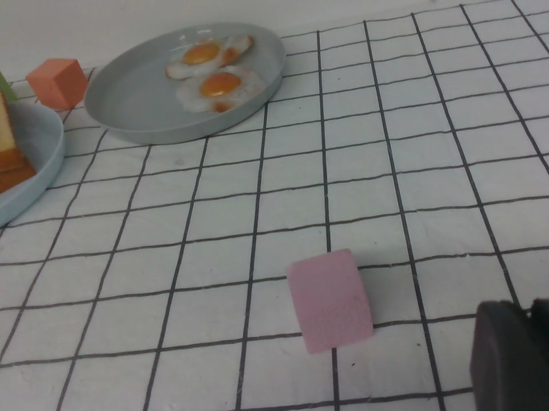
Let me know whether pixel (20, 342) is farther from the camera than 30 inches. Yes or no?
No.
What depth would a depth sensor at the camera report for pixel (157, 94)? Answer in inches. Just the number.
20.0
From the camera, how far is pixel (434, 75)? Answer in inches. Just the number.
17.3
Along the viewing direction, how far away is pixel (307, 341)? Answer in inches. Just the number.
10.2
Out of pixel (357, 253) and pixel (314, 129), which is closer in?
pixel (357, 253)
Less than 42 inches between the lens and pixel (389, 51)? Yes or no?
Yes.
